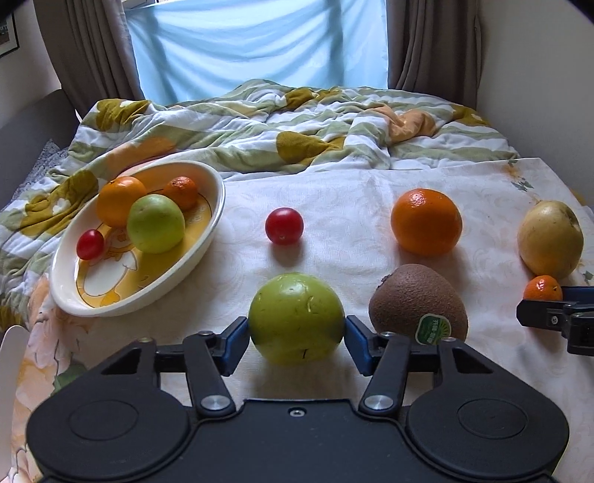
Compute the depth of the surface at 80,159 in camera coordinates. [cm] Digits only.
Answer: 72.2
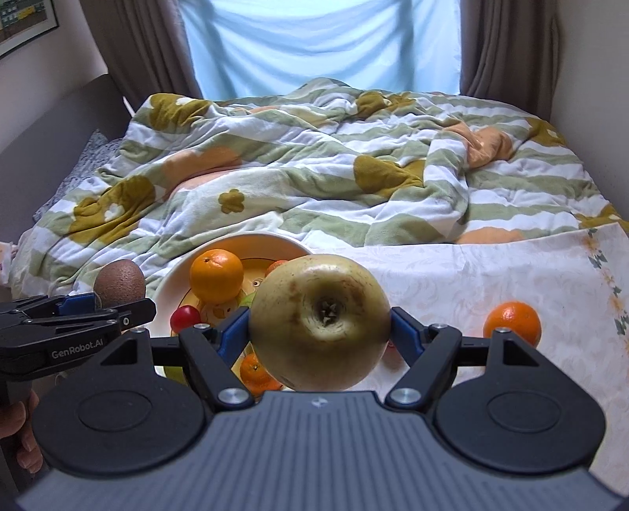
Compute the depth of the surface at 104,109 in camera coordinates. [cm] Digits only.
Answer: 104.0
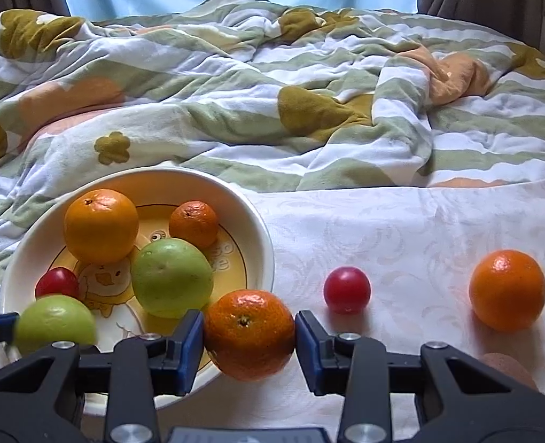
Compute the depth of the surface at 246,403 in camera coordinates. [cm] Digits only.
Answer: 21.7
